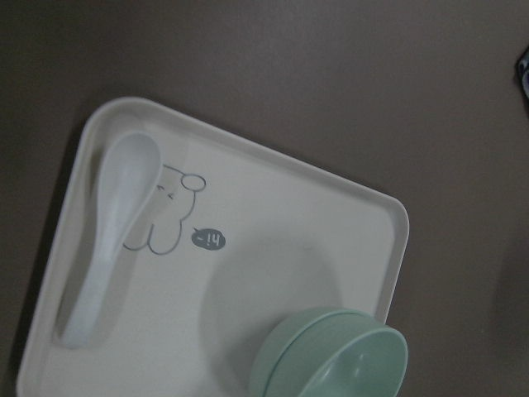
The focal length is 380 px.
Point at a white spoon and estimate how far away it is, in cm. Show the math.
Location: (131, 165)
Edges: (66, 345), (143, 133)
Apparent span = √((143 - 66)² + (345 - 133)²) = 226 px
Real span ≈ 14.6 cm
Depth = focal length · real span / apparent span = 380 · 14.6 / 226 = 24.5 cm
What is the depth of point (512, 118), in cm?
46.8
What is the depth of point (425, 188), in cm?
40.7
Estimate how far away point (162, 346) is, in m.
0.288
